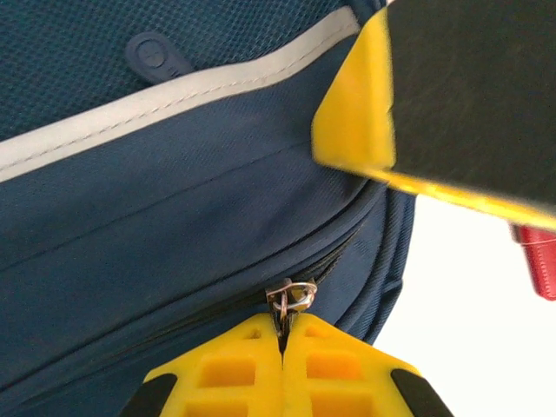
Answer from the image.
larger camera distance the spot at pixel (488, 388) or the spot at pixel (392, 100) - The spot at pixel (488, 388)
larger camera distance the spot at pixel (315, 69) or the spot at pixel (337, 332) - The spot at pixel (315, 69)
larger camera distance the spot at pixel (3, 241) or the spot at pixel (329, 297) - The spot at pixel (329, 297)
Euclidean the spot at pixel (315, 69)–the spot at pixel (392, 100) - 1.8 inches
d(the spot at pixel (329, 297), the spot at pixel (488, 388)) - 7.9 inches
